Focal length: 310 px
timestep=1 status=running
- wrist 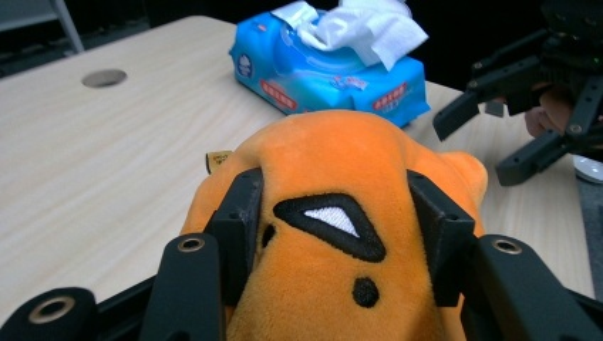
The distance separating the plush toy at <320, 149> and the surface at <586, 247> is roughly 10.7 inches.
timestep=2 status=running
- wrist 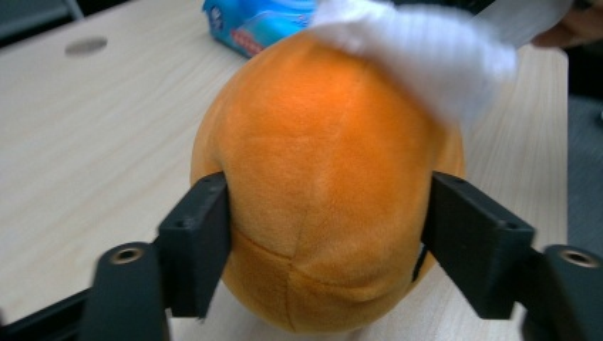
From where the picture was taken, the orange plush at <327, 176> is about 3.1 inches away.
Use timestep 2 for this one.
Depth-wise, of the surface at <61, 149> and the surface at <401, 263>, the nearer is the surface at <401, 263>.
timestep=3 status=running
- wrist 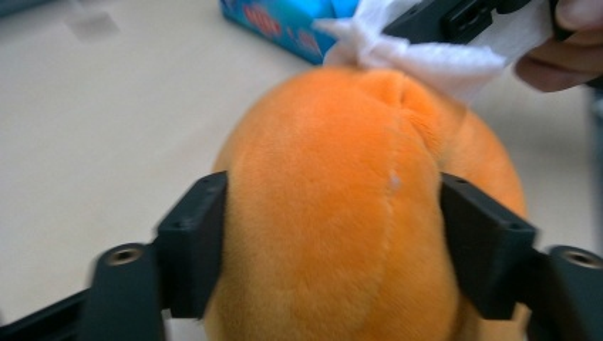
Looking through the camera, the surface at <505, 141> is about 8.9 inches away.
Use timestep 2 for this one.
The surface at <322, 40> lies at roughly 3.5 inches from the camera.
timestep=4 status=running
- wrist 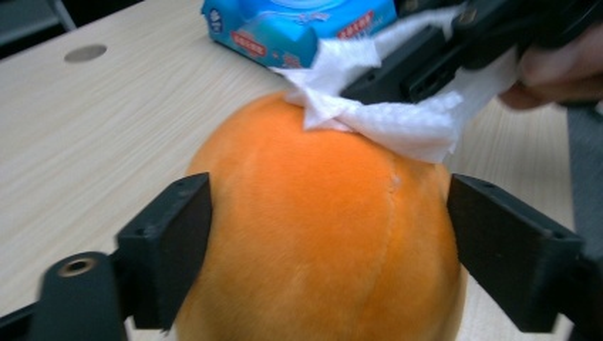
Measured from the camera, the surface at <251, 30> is 12.2 inches away.
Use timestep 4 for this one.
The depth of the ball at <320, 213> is 3.6 inches.
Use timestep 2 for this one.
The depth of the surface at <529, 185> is 8.4 inches.
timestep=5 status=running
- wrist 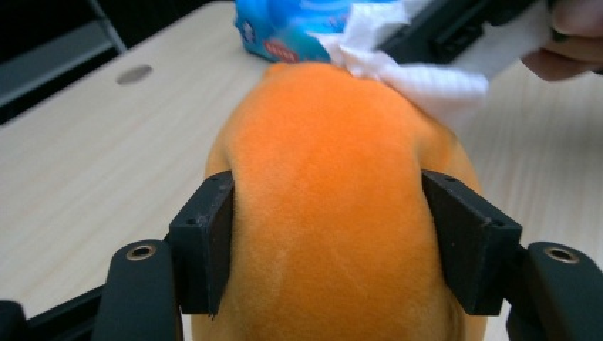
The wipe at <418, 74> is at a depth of 4.5 inches.
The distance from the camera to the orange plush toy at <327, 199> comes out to 3.2 inches.
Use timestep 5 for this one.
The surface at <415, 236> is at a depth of 3.2 inches.
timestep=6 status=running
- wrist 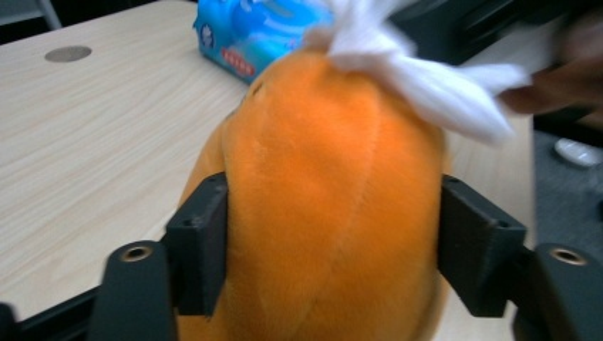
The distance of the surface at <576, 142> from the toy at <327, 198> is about 68.4 inches.
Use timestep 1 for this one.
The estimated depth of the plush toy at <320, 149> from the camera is 3.7 inches.
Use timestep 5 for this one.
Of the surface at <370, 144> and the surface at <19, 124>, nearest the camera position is the surface at <370, 144>.
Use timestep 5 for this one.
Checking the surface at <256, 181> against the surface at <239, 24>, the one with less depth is the surface at <256, 181>.
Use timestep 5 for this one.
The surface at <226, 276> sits 3.1 inches from the camera.
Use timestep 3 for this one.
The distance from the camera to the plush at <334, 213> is 3.1 inches.
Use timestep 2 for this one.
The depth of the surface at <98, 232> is 7.8 inches.
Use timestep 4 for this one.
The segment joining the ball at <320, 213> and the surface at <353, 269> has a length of 0.7 inches.
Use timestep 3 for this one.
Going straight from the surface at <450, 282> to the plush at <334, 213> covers 1.4 inches.
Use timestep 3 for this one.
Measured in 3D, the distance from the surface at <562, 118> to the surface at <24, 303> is 14.6 inches.
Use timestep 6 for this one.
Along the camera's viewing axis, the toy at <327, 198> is 3.0 inches out.
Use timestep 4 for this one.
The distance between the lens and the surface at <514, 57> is 4.8 inches.
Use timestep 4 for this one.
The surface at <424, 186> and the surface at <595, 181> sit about 52.4 inches from each other.
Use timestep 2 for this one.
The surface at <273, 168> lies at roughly 3.2 inches from the camera.
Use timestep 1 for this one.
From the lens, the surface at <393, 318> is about 2.8 inches away.
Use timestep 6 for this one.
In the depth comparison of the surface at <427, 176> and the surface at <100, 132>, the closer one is the surface at <427, 176>.
